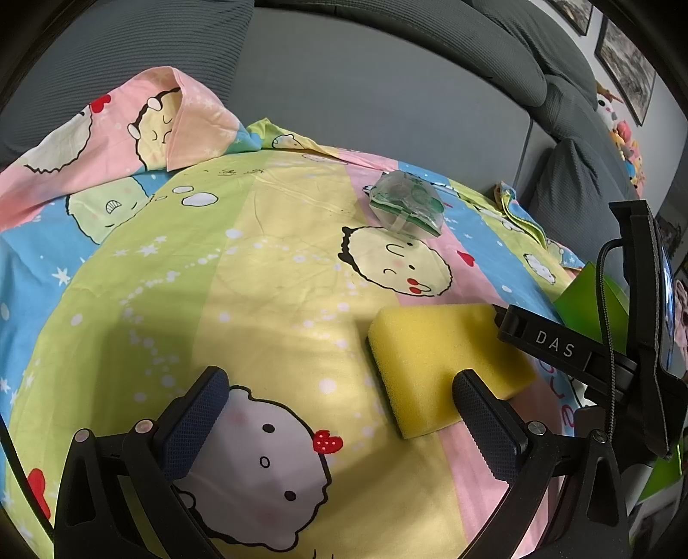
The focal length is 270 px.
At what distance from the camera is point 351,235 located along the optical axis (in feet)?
0.74

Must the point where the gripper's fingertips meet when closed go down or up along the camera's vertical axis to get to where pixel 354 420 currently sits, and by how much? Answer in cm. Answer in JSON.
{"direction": "down", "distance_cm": 2.3}

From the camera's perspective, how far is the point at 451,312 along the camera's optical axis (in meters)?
0.14

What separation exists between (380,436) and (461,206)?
41.6 cm

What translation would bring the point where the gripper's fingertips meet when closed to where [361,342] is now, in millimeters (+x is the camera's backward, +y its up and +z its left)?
(-15, 8, -11)

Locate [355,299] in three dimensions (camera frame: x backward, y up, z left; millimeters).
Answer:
(-168, -4, -9)

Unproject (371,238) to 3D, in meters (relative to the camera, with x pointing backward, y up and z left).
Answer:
(-0.231, 0.050, -0.026)

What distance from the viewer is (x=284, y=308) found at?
147mm

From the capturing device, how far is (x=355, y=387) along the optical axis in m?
0.12

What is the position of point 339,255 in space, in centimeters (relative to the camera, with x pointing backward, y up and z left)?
(-19.9, 2.9, 0.1)

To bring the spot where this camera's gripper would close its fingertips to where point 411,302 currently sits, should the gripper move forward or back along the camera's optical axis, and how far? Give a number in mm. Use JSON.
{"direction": "forward", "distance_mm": 50}

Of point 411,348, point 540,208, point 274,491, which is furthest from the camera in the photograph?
point 540,208

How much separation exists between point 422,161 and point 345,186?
0.993 ft

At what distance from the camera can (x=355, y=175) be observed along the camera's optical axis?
37.1 cm

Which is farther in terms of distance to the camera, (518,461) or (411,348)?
(411,348)

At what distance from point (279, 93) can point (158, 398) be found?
53.8cm

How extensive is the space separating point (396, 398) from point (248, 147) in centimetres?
44.6

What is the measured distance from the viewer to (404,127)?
0.47m

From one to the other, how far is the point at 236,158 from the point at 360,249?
0.866 feet

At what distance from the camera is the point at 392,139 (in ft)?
1.57

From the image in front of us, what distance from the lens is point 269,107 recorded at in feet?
1.35

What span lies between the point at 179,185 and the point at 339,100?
0.37 meters

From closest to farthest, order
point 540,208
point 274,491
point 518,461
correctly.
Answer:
point 518,461
point 274,491
point 540,208

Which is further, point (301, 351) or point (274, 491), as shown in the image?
point (301, 351)

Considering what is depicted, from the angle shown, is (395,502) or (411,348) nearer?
(395,502)

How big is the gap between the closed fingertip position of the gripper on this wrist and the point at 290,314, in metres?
0.04

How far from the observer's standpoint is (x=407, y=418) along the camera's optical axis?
10.5cm
